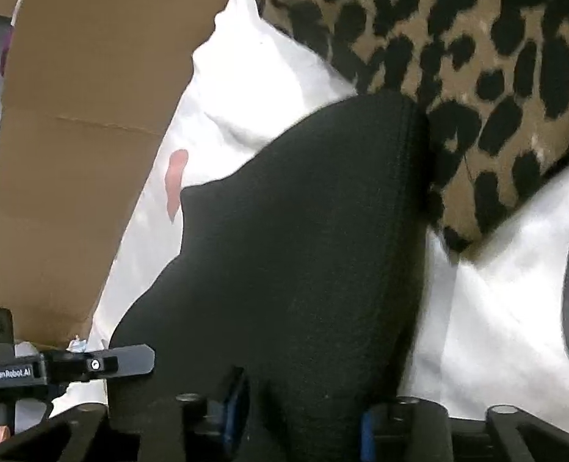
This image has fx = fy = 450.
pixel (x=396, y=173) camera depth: 13.2 centimetres
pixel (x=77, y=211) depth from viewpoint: 61.5 centimetres
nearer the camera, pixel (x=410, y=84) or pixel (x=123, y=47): pixel (x=410, y=84)
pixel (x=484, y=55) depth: 12.4 centimetres
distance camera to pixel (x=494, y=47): 12.1 centimetres
